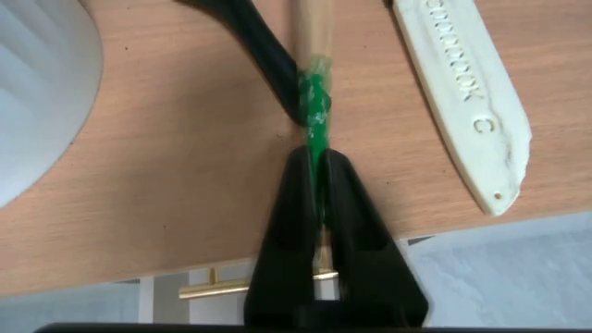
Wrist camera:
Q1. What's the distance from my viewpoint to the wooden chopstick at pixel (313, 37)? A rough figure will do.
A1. About 17 centimetres.

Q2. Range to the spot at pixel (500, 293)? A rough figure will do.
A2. I'd say 79 centimetres.

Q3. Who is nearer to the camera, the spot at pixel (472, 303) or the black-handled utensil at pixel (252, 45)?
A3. The black-handled utensil at pixel (252, 45) sits closer.

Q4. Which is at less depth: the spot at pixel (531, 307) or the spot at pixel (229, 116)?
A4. That would be the spot at pixel (229, 116).

